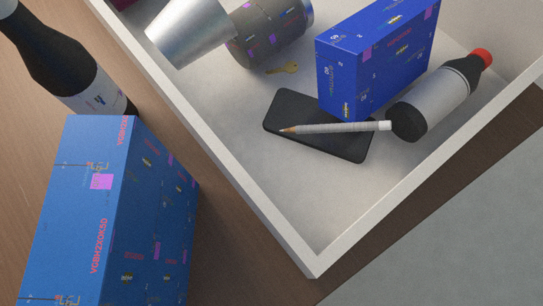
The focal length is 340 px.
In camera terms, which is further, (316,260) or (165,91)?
(165,91)

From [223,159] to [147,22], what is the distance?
13.23 inches

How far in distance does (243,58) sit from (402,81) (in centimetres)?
21.0

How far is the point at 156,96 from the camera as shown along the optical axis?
494 mm

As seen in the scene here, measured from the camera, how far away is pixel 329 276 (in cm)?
40.0

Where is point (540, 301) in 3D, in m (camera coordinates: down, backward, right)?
(0.531, -1.215, 0.963)

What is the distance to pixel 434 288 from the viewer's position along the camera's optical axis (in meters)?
1.244

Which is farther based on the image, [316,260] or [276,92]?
[276,92]

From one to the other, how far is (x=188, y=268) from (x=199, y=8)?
0.295 metres

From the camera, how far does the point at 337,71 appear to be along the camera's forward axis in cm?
37.5

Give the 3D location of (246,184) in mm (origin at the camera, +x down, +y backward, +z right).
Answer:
(29, -319, -23)

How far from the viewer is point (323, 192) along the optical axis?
432 millimetres

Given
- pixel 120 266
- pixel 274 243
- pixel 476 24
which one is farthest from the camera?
pixel 476 24

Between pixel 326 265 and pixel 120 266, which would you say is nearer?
pixel 120 266

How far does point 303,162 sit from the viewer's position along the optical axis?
0.447m

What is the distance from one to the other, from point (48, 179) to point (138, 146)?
28.0 centimetres

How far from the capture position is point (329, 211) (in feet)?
1.390

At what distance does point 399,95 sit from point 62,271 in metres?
0.435

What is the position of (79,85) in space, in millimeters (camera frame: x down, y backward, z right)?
(-71, -358, -203)

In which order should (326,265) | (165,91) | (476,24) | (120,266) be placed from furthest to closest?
1. (476,24)
2. (165,91)
3. (326,265)
4. (120,266)

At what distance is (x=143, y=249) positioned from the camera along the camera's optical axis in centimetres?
27.4

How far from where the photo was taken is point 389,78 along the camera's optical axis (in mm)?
403

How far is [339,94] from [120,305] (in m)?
0.298
